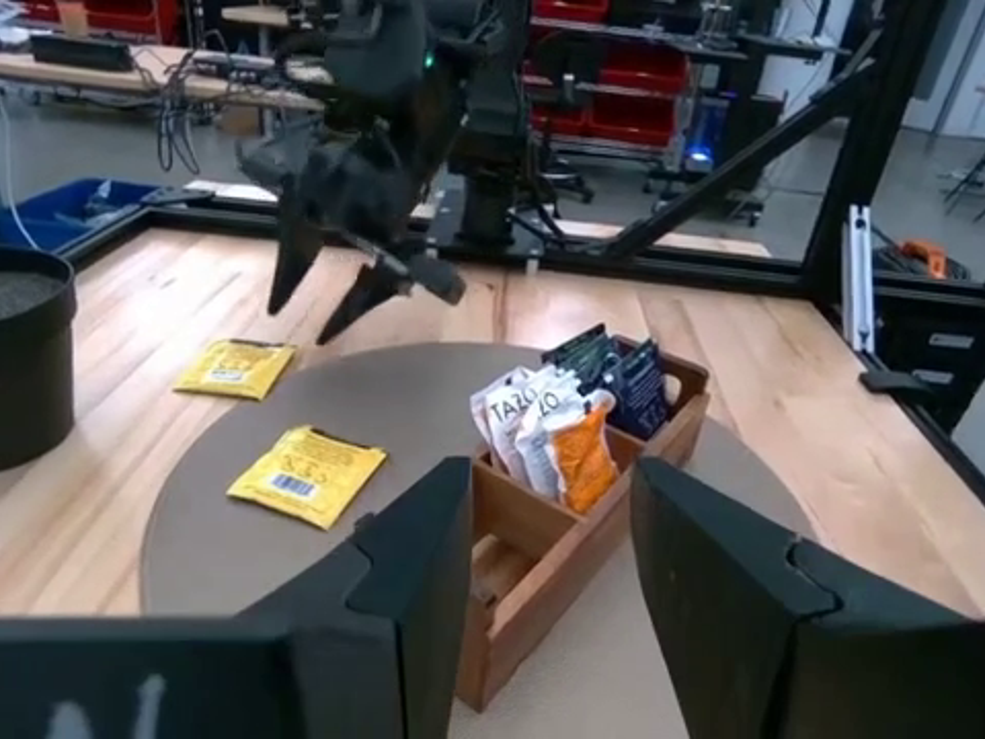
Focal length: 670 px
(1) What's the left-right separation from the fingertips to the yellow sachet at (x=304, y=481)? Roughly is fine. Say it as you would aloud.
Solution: left: twelve centimetres
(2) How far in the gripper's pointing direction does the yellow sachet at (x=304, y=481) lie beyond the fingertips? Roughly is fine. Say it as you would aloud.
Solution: twenty-four centimetres
